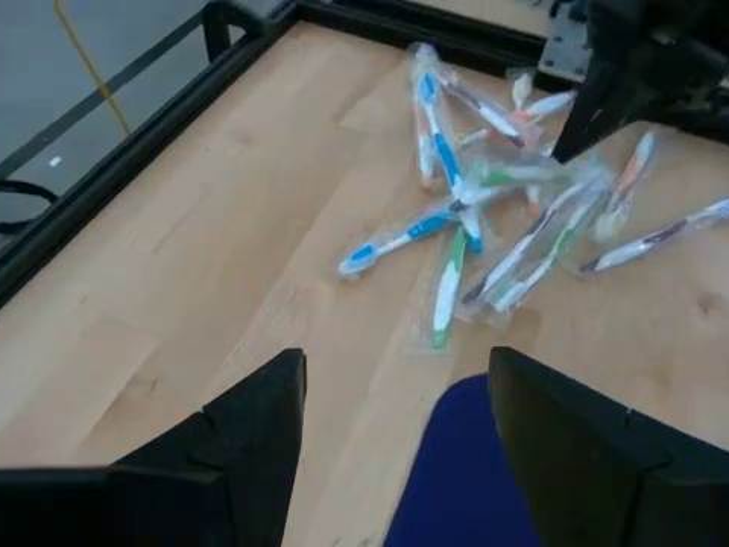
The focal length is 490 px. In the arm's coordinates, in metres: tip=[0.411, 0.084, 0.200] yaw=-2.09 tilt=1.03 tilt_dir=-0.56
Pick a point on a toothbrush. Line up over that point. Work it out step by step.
Toothbrush: pixel (728, 210)
Where the gripper would land: (339, 544)
Error right in the picture ≈ 0.327 m
Error up in the picture ≈ 0.255 m
Picture right, in the arm's axes = (cos(yaw), sin(yaw)) = (cos(-2.09), sin(-2.09)) = (-0.496, -0.868)
Picture up, in the arm's axes = (-sin(yaw), cos(yaw)) = (0.868, -0.496)
Move = error right × picture right + error up × picture up = 0.327 × (-0.496, -0.868) + 0.255 × (0.868, -0.496) = (0.059, -0.410) m
Goal = tip + move = (0.411, 0.084) + (0.059, -0.410) = (0.470, -0.326) m
Distance to move = √(0.059² + (-0.410)²) = 0.414 m
Lined up before moving (within 0.02 m)? 0.414 ≥ 0.02, so no
